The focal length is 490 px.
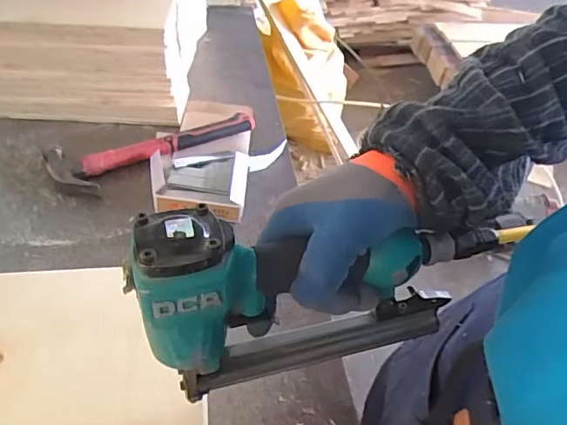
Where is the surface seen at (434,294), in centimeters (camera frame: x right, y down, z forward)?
(12.5, 6.8, 40.6)

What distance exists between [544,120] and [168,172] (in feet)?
1.727

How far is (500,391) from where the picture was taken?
0.994 ft

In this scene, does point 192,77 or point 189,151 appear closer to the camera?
point 189,151

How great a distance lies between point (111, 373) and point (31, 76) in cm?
58.5

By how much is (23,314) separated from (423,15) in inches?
100.83

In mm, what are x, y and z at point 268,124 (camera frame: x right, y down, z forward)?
(-26, -155, 865)

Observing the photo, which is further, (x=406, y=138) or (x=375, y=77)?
(x=375, y=77)

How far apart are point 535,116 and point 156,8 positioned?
2.335ft

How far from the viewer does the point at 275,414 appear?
20.38 inches

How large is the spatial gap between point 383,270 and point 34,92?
0.709 metres

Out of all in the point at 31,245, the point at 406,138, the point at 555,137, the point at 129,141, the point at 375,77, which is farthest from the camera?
the point at 375,77

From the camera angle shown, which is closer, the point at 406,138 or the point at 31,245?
the point at 406,138

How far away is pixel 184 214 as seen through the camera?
303 mm

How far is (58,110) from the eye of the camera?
2.717ft

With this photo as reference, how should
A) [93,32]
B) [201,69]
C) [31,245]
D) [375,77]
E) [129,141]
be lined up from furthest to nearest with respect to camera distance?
[375,77], [201,69], [129,141], [93,32], [31,245]

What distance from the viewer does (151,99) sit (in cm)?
81.6

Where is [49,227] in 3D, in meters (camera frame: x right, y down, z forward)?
(-0.320, 0.021, 0.669)

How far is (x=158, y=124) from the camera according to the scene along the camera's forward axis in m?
0.842

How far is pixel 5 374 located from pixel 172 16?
0.684 meters

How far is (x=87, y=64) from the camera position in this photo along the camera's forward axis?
0.782 meters

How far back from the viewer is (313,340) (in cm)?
38.2

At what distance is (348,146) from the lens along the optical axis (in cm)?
200.0
